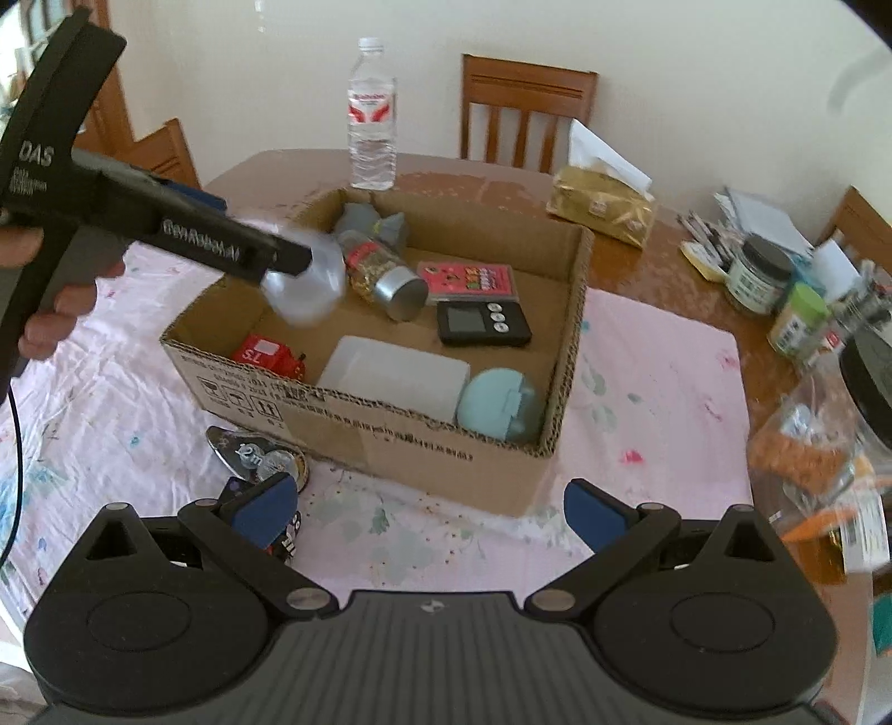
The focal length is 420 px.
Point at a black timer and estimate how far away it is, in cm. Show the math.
Position in the image: (463, 323)
Edge pixels: (437, 323), (527, 323)
Apparent span = 527 - 437 = 90 px
Real span ≈ 6.8 cm
Depth = focal length · real span / apparent span = 420 · 6.8 / 90 = 31.7 cm
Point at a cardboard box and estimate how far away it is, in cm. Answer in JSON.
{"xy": [369, 436], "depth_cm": 21.5}
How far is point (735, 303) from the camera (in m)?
0.381
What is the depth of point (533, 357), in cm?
30.0
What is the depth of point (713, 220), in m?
1.051
